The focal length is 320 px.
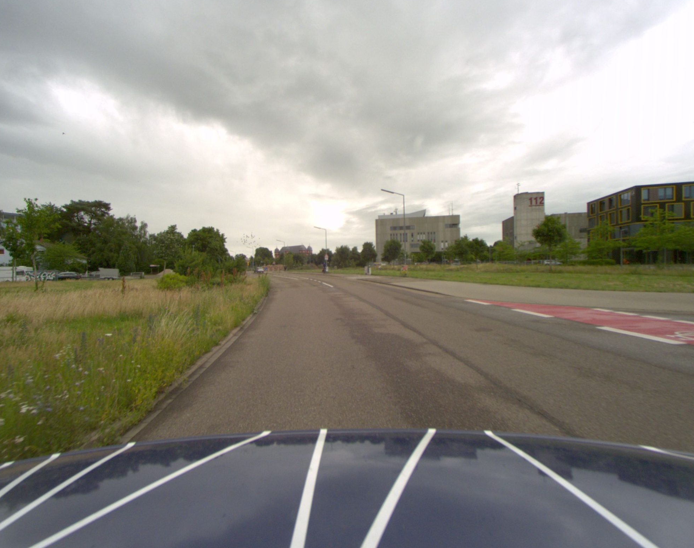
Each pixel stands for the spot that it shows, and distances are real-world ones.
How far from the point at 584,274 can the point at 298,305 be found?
28.2 m

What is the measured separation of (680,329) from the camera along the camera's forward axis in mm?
7462

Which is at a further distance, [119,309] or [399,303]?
[399,303]

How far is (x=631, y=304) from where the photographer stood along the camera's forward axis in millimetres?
11277

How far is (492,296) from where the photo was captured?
577 inches

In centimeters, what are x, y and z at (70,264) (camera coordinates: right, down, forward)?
(-4744, -152, 5128)

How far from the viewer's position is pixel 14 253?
32582mm

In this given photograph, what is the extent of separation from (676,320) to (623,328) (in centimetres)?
217

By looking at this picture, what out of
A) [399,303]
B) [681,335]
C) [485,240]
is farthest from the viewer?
[485,240]

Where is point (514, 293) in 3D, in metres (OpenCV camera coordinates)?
(7.49, 0.87, 15.13)

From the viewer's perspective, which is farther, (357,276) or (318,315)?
(357,276)

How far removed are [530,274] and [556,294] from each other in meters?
20.2

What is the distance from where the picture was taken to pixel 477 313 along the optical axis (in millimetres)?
10546

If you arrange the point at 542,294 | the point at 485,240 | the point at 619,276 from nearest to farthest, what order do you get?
the point at 542,294 < the point at 619,276 < the point at 485,240

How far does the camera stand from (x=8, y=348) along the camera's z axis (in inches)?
200

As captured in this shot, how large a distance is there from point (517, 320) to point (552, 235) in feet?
96.6

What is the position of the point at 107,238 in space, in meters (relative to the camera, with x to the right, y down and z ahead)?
(-59.76, -8.79, 75.18)

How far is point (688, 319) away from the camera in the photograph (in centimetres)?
856

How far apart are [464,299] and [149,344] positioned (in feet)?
40.2

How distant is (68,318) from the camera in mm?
8499

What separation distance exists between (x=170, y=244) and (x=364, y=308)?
957 inches

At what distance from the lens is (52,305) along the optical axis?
9.64 meters

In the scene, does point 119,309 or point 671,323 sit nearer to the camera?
point 671,323
